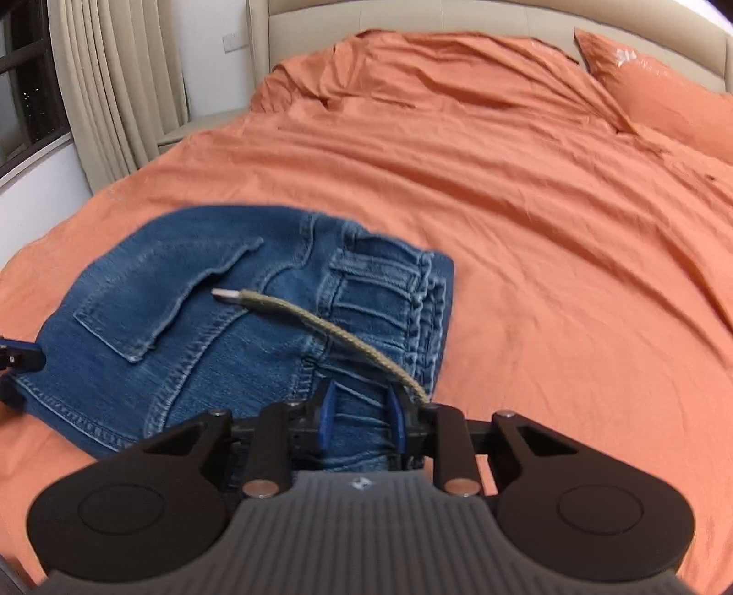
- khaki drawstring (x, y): (x=320, y=327)
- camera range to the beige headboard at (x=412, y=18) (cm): 77.5
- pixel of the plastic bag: Not in the image
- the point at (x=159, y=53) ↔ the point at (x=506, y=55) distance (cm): 134.8
